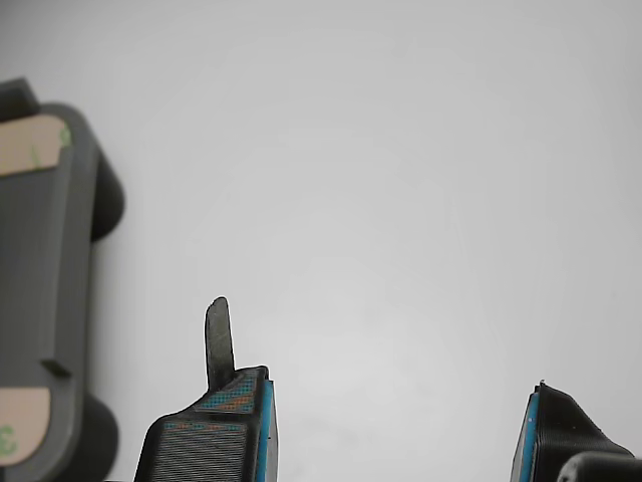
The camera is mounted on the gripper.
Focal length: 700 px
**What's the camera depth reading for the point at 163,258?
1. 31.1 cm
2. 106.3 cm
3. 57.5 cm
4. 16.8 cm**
1.

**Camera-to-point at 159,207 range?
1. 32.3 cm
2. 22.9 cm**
1.

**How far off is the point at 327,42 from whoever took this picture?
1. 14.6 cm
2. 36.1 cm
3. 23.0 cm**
2.

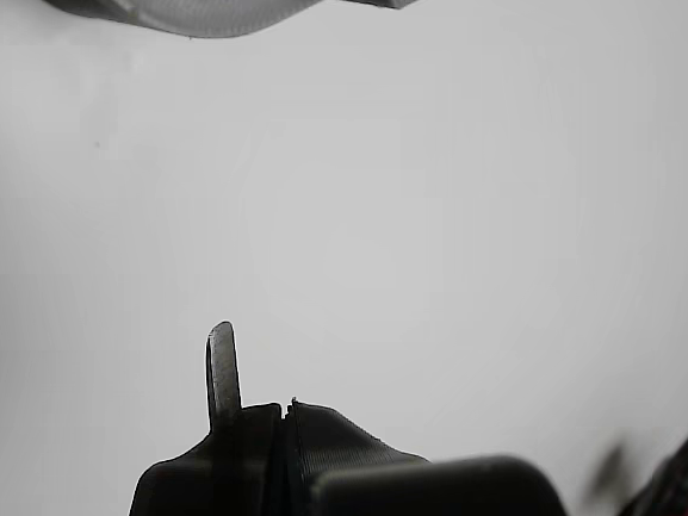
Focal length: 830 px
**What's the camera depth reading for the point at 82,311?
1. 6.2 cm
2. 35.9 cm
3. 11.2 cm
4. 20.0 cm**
4.

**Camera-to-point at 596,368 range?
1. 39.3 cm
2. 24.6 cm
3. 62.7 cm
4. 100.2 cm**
1.

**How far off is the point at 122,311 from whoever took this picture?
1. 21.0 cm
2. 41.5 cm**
1.

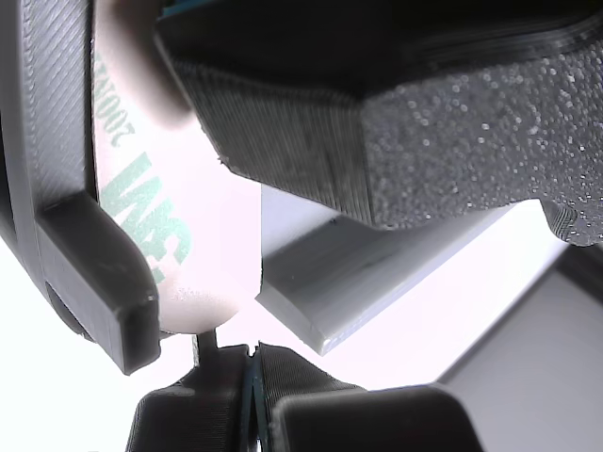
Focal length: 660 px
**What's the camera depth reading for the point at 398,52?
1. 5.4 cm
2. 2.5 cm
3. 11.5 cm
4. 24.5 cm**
1.

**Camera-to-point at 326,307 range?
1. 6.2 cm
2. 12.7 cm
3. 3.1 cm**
2.

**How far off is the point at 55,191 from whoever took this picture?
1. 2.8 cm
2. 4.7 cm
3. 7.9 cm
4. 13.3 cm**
3.

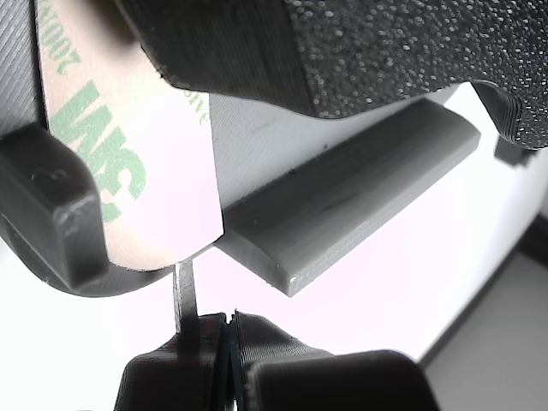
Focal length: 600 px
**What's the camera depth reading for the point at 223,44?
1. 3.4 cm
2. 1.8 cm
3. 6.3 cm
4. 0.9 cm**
3.

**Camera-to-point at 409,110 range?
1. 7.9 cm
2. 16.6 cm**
2.

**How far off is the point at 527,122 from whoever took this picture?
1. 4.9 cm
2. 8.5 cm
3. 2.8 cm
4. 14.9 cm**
2.

